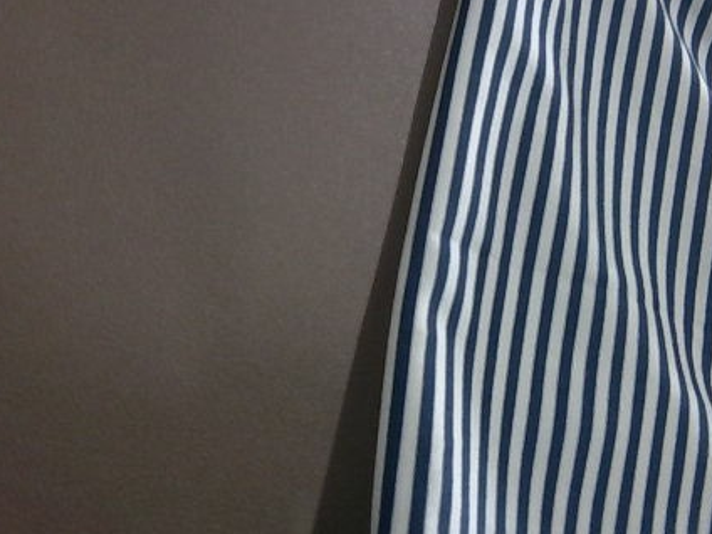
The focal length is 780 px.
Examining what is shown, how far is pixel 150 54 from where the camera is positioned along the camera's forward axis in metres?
0.160

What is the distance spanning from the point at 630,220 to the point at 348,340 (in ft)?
0.269

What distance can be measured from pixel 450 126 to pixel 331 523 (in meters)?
0.091

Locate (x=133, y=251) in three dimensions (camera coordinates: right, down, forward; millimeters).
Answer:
(-43, -3, 155)

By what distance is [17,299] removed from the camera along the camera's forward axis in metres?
0.146

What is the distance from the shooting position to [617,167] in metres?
0.198

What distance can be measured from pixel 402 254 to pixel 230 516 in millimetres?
64

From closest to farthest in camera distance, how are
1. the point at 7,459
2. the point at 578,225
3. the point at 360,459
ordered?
the point at 7,459 < the point at 360,459 < the point at 578,225

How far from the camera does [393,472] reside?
0.534 feet

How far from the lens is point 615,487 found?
180mm

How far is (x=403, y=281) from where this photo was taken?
17.3 cm

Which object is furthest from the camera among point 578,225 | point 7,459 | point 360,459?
point 578,225

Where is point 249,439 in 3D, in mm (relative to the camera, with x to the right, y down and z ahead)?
(-21, 34, 158)

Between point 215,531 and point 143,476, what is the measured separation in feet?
0.057

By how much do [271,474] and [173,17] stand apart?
3.75 inches

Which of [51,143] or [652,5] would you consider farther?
[652,5]

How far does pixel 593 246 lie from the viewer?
0.188 meters

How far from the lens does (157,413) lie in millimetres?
152

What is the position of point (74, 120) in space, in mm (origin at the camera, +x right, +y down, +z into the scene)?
(-54, -28, 154)

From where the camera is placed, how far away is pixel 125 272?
15.3cm

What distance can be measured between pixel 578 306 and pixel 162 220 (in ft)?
0.318

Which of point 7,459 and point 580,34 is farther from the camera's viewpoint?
point 580,34

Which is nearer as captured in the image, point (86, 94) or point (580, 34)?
point (86, 94)
